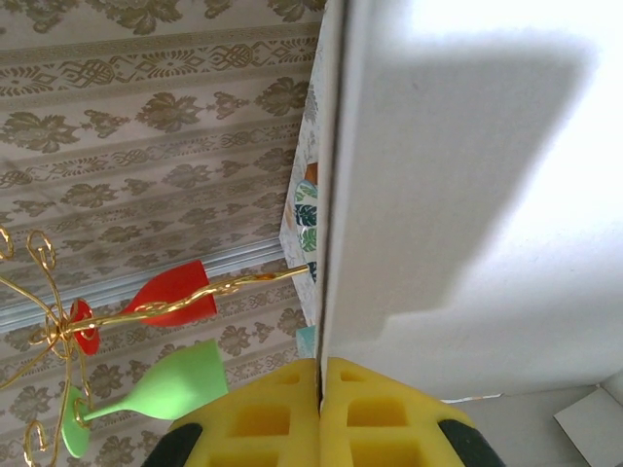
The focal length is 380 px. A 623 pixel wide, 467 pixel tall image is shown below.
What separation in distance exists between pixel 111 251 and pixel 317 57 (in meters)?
0.539

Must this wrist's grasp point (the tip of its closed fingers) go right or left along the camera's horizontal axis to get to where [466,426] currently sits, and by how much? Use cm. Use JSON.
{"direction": "right", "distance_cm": 2.3}

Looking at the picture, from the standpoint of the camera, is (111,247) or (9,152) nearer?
(9,152)

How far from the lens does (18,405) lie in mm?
736

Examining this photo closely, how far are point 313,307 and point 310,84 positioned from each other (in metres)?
0.410

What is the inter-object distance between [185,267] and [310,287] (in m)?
0.242

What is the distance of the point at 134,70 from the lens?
36.6 cm

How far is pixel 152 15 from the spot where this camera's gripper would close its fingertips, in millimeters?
346

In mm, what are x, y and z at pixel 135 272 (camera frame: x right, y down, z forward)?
(-394, 88, 834)

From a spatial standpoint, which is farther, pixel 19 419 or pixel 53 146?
pixel 19 419

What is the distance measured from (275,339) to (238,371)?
10.6 centimetres

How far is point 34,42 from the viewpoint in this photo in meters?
0.311

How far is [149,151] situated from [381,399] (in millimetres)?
486

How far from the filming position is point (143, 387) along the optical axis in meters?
0.426

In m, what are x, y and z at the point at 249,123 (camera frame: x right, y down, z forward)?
(-0.084, -0.143, 0.493)

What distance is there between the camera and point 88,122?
0.406 meters

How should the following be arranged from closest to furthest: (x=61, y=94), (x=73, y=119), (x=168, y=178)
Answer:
(x=61, y=94) < (x=73, y=119) < (x=168, y=178)

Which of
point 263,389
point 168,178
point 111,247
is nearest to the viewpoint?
point 263,389

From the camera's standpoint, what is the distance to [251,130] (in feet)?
1.671

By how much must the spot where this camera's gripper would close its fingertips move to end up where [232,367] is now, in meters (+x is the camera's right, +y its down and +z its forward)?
(-0.180, 0.256, 0.731)

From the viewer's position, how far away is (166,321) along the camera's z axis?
19.48 inches

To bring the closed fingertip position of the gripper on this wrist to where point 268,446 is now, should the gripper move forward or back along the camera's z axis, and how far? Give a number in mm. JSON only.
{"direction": "back", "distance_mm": 34}

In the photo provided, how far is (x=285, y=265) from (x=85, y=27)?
675 mm

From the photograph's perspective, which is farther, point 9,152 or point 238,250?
point 238,250

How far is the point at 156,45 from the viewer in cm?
34.8

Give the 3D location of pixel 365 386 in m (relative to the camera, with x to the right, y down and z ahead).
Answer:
(0.010, 0.030, 0.074)

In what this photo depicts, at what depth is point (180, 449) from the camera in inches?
2.22
